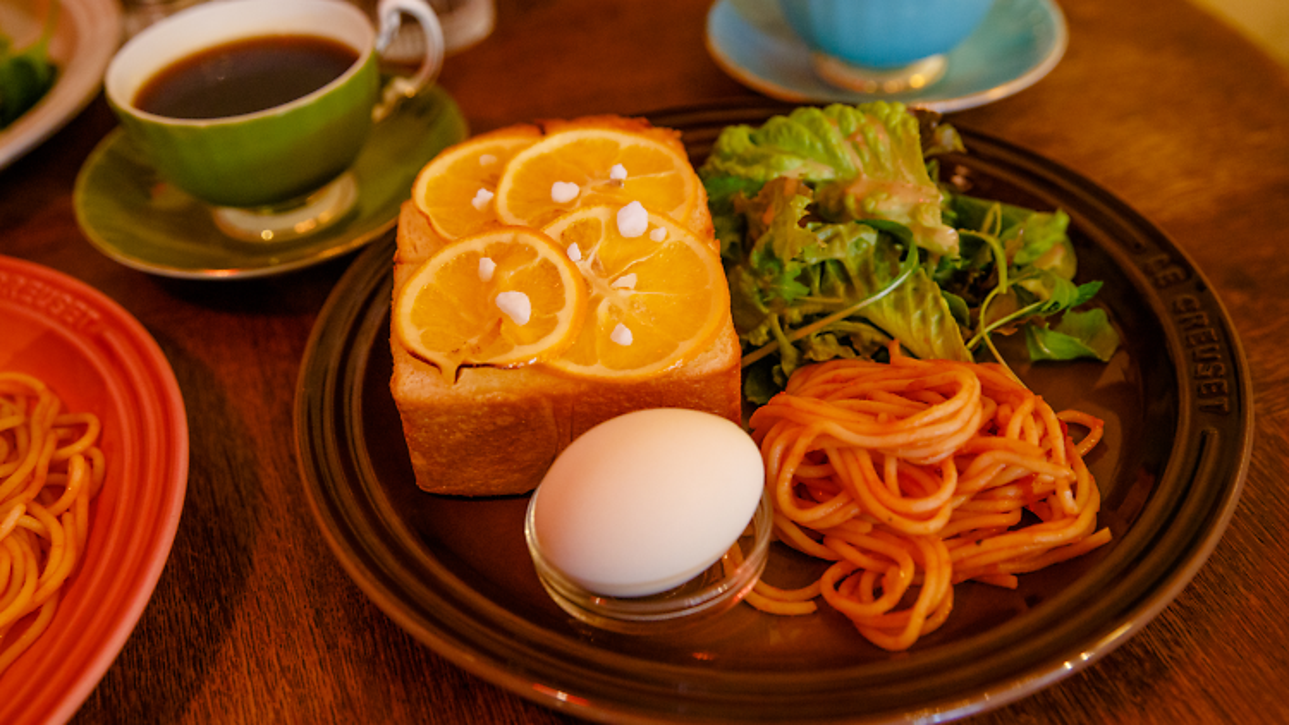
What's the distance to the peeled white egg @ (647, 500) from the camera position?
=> 9.7 inches
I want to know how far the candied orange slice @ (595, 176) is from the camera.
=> 12.9 inches
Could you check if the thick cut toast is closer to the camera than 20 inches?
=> yes
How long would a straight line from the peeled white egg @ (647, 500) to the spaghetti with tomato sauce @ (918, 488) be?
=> 3.1 inches
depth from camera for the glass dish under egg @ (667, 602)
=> 10.0 inches
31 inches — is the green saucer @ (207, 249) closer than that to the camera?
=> yes
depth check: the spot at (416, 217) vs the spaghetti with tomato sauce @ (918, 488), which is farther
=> the spot at (416, 217)
